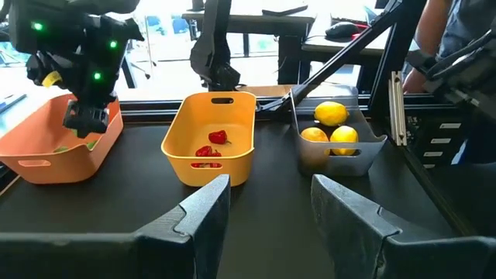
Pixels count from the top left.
> To bring the yellow lemon located at (331, 112) into the middle of the view after focusing on the red pepper located at (218, 136), should I tell the operator to pan left or right?
right
> Turn this photo upside down. Is the red pepper located at (218, 136) then to the right or left of the gripper?
right
> Sideways bump of the yellow lemon located at (331, 112) with the gripper: trailing edge is right or left, camera view?
left
